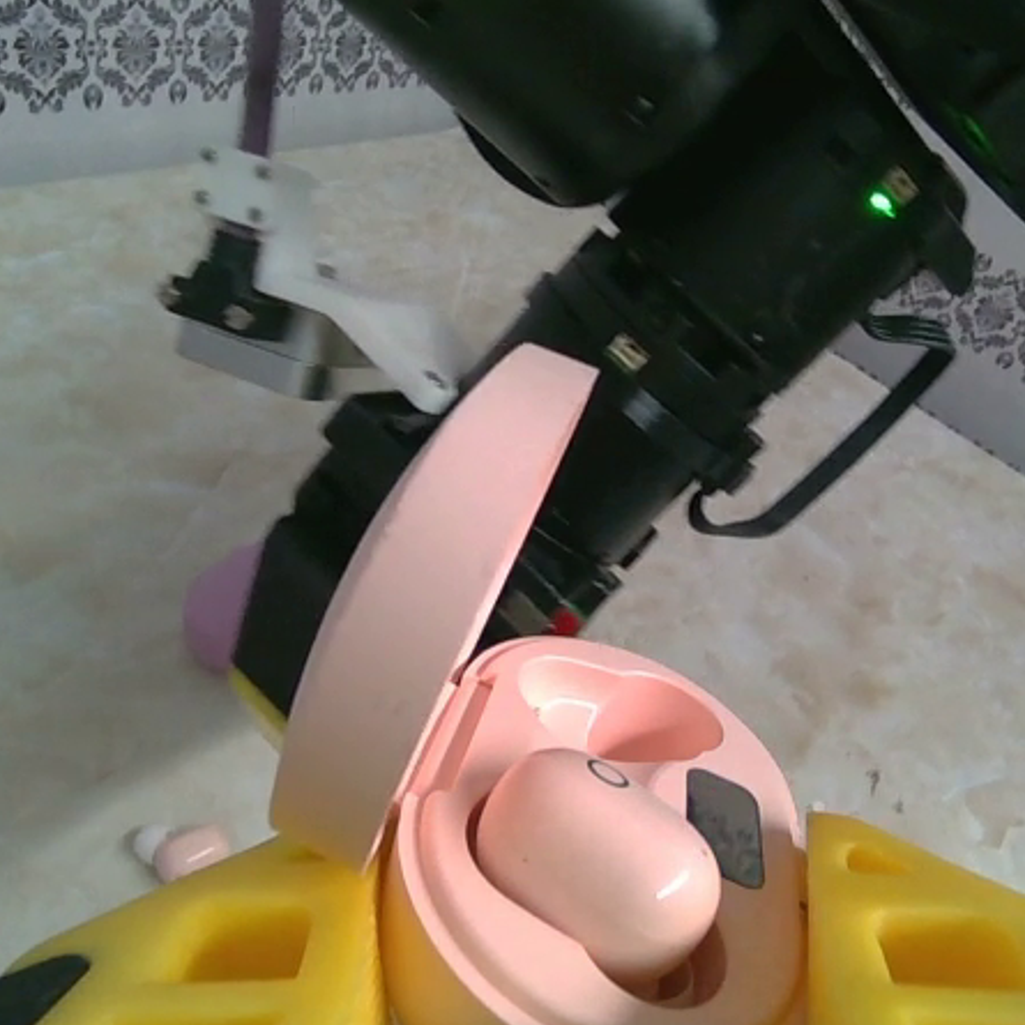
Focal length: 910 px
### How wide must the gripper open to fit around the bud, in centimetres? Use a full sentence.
Width-wise, the bud comes in at 1.3 centimetres.

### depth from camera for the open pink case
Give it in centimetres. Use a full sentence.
Measured from the camera, the open pink case is 6.8 centimetres away.

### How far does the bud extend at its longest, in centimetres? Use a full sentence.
Measured end to end, the bud is approximately 2.0 centimetres.

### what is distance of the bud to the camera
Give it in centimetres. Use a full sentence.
From the viewpoint of this photo, the bud is 7.1 centimetres away.

